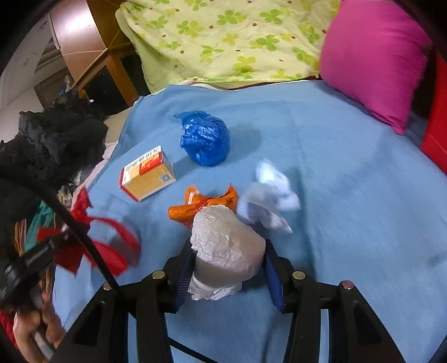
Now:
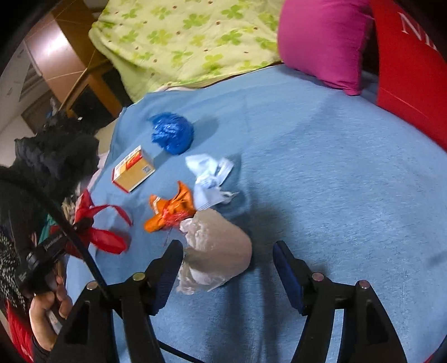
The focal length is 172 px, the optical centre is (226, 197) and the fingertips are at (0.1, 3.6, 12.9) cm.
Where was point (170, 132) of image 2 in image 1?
[207, 138]
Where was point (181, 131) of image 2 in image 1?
[220, 139]
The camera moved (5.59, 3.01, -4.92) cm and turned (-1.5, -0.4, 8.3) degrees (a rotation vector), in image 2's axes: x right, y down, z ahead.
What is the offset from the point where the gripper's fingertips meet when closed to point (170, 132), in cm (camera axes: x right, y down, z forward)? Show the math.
Match in image 1: (207, 138)
Lens distortion: too large to triangulate
Depth: about 25.4 cm
Right of the camera: about -8.9 cm
Down from the camera: about -10.5 cm
From the fingertips = (right, down, depth) - fingertips = (-8.9, -10.5, 25.4) - (0.1, 3.6, 12.9) = (-9.0, -14.1, 12.5) cm
Between the fingers? no
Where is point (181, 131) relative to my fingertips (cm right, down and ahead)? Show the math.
Match in image 1: (220, 139)
Lens distortion: too large to triangulate
Depth: about 26.0 cm
Right of the camera: about -7.3 cm
Down from the camera: about -10.8 cm
From the fingertips = (right, down, depth) - fingertips = (-7.3, -10.8, 26.0) - (0.1, 3.6, 12.9) = (-7.4, -14.4, 13.1) cm
Between the fingers? no
